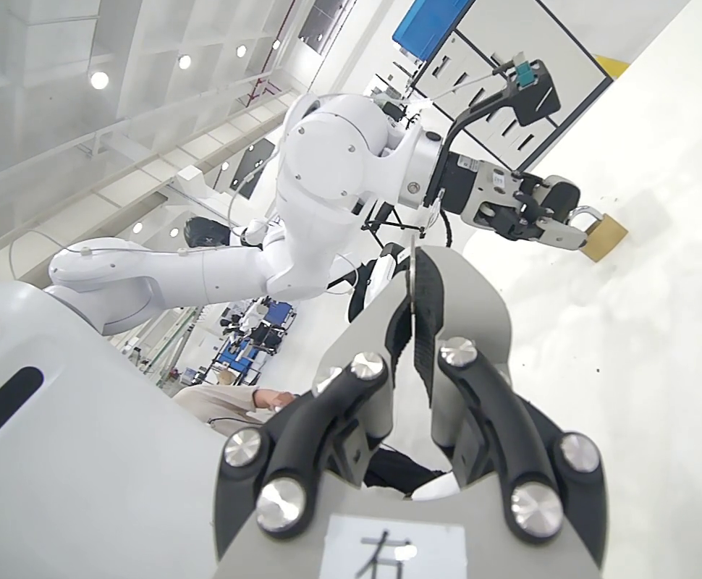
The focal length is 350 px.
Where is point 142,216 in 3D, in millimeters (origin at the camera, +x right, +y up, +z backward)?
(-2629, 935, -4604)

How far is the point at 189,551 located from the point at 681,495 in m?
0.43

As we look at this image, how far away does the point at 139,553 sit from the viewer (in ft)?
1.17

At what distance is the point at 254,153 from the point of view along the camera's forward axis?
17.952ft

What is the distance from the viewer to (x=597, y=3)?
2.21 metres

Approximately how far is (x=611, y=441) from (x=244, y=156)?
232.84 inches

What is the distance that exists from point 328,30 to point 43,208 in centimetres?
441.2

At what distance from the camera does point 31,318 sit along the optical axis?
395mm

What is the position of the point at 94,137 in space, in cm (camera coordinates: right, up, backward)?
(-272.8, 161.5, -378.6)

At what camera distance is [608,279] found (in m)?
0.30

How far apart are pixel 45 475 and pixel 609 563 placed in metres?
0.47

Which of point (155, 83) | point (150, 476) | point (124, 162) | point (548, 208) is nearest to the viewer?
point (548, 208)

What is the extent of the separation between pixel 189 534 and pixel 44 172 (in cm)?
450.7

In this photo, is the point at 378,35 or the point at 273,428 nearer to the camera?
the point at 273,428

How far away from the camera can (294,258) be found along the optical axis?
451 mm

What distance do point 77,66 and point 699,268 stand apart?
14.478 ft

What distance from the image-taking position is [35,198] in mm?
3645

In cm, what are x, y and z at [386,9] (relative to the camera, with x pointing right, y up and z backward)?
(49.3, 405.9, -468.9)

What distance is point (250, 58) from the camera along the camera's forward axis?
16.862 feet

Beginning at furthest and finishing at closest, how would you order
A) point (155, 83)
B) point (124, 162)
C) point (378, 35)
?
point (378, 35), point (124, 162), point (155, 83)

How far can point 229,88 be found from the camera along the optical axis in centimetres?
509.0

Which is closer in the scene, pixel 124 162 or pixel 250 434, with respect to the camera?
pixel 250 434

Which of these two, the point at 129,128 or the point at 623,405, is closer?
the point at 623,405
